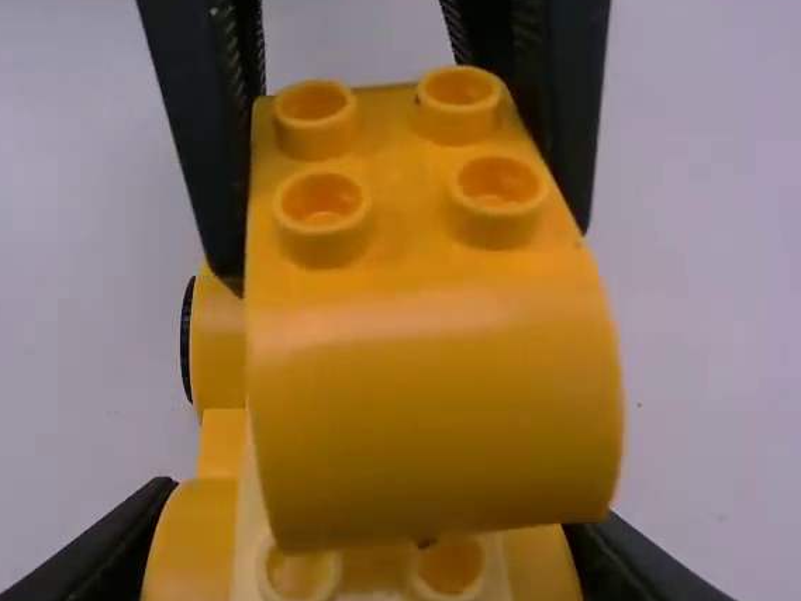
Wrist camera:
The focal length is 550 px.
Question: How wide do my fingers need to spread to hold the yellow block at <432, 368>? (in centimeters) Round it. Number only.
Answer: 3

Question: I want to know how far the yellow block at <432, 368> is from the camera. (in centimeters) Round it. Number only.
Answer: 5

